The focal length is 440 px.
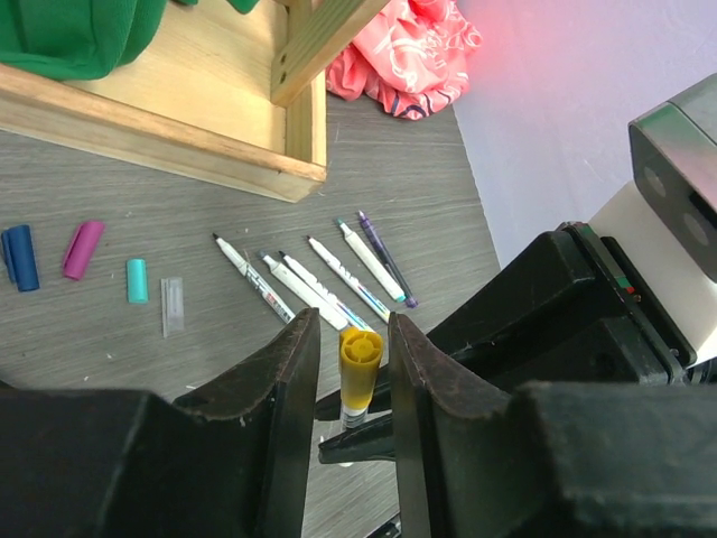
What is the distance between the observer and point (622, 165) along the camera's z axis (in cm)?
53.4

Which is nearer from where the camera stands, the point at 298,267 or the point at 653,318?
the point at 653,318

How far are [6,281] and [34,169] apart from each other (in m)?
0.08

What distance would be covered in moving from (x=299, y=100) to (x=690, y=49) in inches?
16.85

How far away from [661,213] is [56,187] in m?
0.34

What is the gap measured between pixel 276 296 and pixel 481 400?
0.31 meters

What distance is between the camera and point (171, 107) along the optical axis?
356 mm

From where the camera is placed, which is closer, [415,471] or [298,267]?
[415,471]

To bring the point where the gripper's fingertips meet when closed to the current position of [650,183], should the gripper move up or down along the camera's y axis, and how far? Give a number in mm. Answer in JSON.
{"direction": "up", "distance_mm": 42}

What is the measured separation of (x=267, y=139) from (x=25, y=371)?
10.30 inches

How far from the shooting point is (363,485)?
39.8cm

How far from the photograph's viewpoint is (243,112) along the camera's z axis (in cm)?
39.8

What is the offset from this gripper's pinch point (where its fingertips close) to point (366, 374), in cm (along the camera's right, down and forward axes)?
(0.5, 1.4, -2.0)

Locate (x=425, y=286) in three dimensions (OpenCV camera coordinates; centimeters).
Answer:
(7.7, 1.8, 51.2)

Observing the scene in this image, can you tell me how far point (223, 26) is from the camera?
0.41 meters

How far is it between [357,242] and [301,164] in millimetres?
111

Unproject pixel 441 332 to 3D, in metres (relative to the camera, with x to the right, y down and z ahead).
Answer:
(0.033, 0.024, 0.172)

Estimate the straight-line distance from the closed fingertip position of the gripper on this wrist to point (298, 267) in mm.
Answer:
252

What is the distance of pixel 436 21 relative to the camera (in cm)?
53.7

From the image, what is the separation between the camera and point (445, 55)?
0.58 m

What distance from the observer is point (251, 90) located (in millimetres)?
409

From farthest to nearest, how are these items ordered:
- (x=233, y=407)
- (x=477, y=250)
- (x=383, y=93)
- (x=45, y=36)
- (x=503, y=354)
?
(x=477, y=250), (x=383, y=93), (x=45, y=36), (x=503, y=354), (x=233, y=407)

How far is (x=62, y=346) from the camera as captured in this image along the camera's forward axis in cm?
27.8

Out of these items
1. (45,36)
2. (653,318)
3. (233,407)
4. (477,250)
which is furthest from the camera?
(477,250)

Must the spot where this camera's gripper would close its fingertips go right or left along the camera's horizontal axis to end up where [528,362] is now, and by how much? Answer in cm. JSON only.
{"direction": "right", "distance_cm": 6.0}

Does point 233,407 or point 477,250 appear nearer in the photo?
point 233,407

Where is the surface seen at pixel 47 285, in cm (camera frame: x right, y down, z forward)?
(-20.1, 0.9, 28.1)
